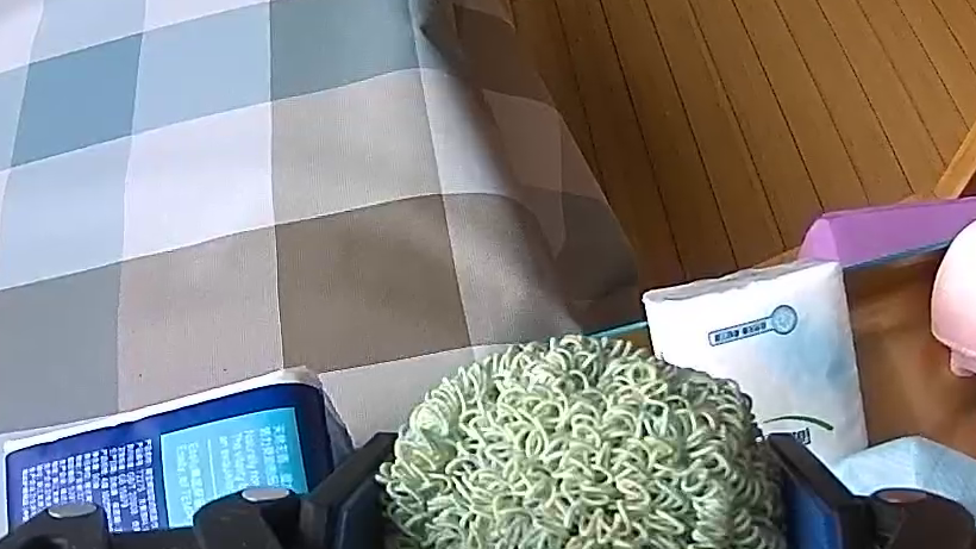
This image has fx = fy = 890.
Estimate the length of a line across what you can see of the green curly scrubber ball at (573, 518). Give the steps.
Real span: about 5.4 cm
Endpoints: (390, 523), (782, 514)
Span in pixels = sqrt((782 - 390)^2 + (523 - 514)^2) = 392 px
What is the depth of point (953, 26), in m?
0.901
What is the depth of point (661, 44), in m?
0.877
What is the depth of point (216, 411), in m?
0.206
